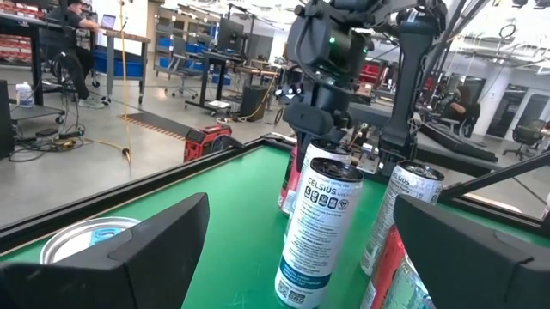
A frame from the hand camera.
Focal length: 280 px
How far from the camera would you say the point at (x=124, y=239) is? Reply in plain English.
=> The point at (x=124, y=239) has a depth from the camera of 0.067 meters.
Along the viewing direction, how far away is the point at (x=130, y=111)? Reply in plain English.
=> From where the picture was taken, the point at (x=130, y=111) is about 3.266 meters away.
The point at (x=210, y=220) or the point at (x=106, y=237): which one is farther away from the camera? Reply in plain English.
=> Ranking the point at (x=210, y=220) and the point at (x=106, y=237) by depth, the farther comes out as the point at (x=210, y=220).
Can you tell me which is farther away, the point at (x=26, y=172) or the point at (x=221, y=195)? Reply in plain English.
=> Of the point at (x=26, y=172) and the point at (x=221, y=195), the one sitting further away is the point at (x=26, y=172).
